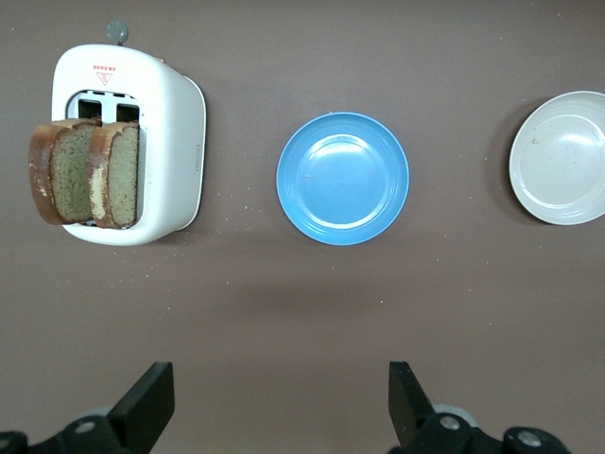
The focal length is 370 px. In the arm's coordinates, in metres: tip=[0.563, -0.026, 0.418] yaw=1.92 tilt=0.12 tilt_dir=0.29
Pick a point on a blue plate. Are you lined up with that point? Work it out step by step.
Blue plate: pixel (343, 170)
Going straight down, the gripper lands at: (301, 216)
Error right in the image ≈ 0.066 m
Error up in the image ≈ 0.068 m
Image right, in the arm's axes = (cos(yaw), sin(yaw)) = (cos(1.92), sin(1.92)) = (-0.342, 0.940)
Image up, in the arm's axes = (-sin(yaw), cos(yaw)) = (-0.940, -0.342)
Move = error right × image right + error up × image up = 0.066 × (-0.342, 0.940) + 0.068 × (-0.940, -0.342) = (-0.086, 0.039) m
New position = tip + move = (0.563, -0.026) + (-0.086, 0.039) = (0.477, 0.013) m
Length of the move = √((-0.086)² + 0.039²) = 0.094 m
Lined up (within 0.02 m)? 0.094 ≥ 0.02, so no
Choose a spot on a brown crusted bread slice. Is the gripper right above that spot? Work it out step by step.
Brown crusted bread slice: pixel (60, 142)
Going straight down, the gripper lands at: (301, 216)
Error right in the image ≈ -0.221 m
Error up in the image ≈ 0.110 m
Image right, in the arm's axes = (cos(yaw), sin(yaw)) = (cos(1.92), sin(1.92)) = (-0.342, 0.940)
Image up, in the arm's axes = (-sin(yaw), cos(yaw)) = (-0.940, -0.342)
Move = error right × image right + error up × image up = -0.221 × (-0.342, 0.940) + 0.110 × (-0.940, -0.342) = (-0.028, -0.245) m
New position = tip + move = (0.563, -0.026) + (-0.028, -0.245) = (0.535, -0.271) m
Length of the move = √((-0.028)² + (-0.245)²) = 0.247 m
Lined up (within 0.02 m)? 0.247 ≥ 0.02, so no
